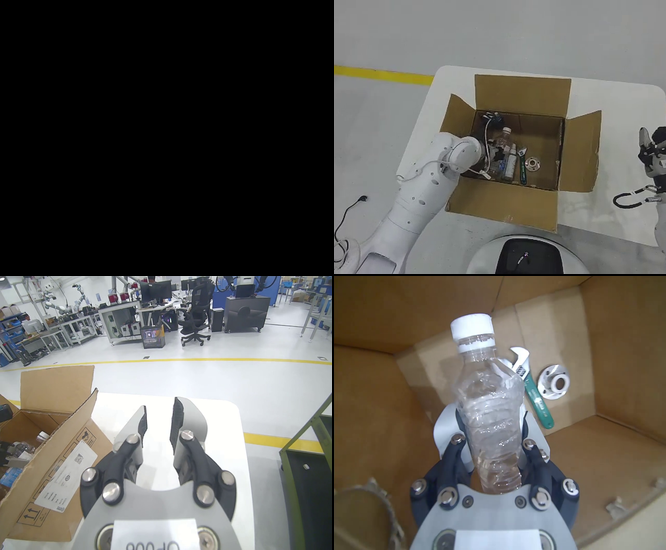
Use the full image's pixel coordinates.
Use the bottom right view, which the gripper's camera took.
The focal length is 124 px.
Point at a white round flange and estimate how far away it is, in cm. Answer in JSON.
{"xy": [554, 382], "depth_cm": 19.3}
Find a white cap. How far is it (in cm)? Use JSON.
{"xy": [473, 327], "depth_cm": 8.0}
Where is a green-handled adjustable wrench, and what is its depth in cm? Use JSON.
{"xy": [536, 398], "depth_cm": 20.7}
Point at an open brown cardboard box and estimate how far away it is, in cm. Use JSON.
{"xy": [620, 353], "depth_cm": 15.8}
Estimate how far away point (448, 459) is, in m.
0.078
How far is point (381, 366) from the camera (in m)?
0.135
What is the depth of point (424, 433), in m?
0.170
